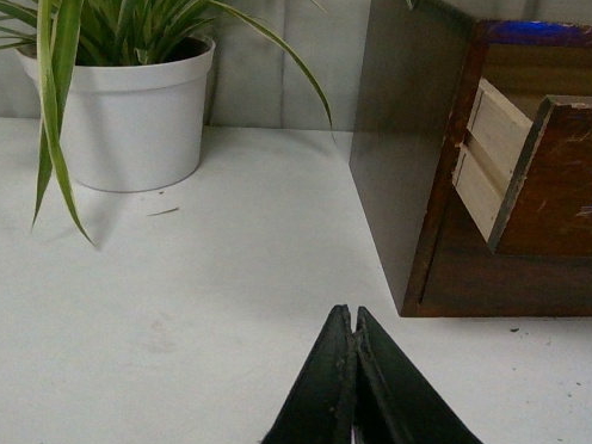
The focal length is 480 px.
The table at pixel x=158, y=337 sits 32 centimetres from the camera.
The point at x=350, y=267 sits 40 centimetres from the camera.
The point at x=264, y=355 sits 31 centimetres from the camera.
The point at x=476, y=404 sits 29 centimetres from the camera.
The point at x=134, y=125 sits 43 centimetres from the camera.
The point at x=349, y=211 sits 48 centimetres from the camera.
